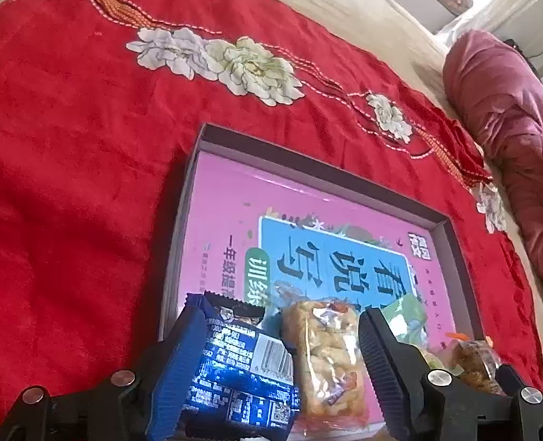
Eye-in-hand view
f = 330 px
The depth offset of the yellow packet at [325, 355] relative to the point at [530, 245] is -377 mm.
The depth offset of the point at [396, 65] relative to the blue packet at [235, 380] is 528 mm.
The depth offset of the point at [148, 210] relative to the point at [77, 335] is 57 mm.
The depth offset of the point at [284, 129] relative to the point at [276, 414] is 185 mm.
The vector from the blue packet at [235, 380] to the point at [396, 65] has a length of 757 mm.
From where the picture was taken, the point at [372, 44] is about 663 mm away.
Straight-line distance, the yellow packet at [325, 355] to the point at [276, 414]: 53 mm.
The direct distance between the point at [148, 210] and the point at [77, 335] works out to 94 mm.
